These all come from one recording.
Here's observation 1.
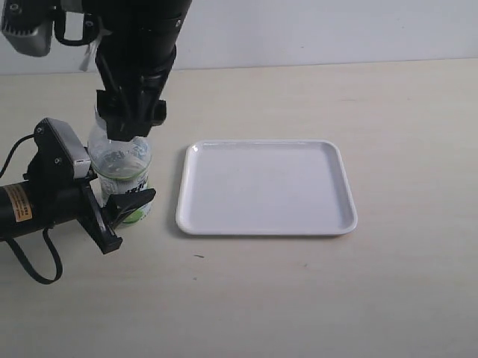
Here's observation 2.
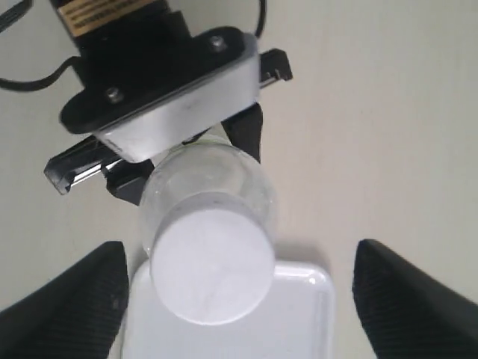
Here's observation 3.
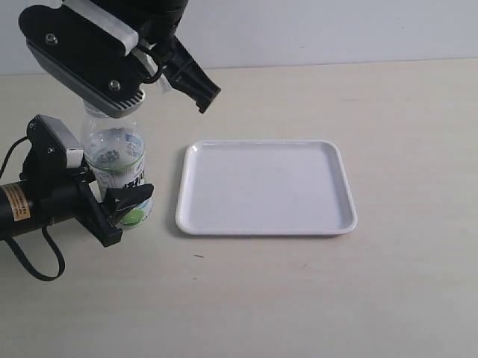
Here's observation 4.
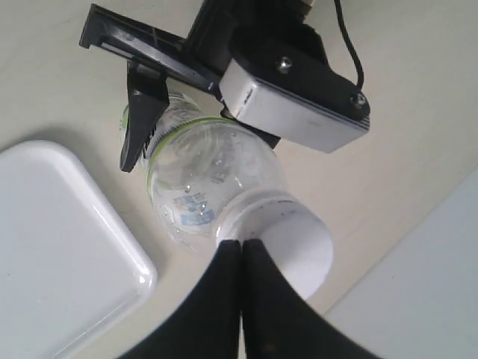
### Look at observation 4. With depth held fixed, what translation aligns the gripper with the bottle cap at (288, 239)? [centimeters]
right by 1.4 centimetres, up by 1.1 centimetres

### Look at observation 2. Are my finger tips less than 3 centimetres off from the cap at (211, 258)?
yes

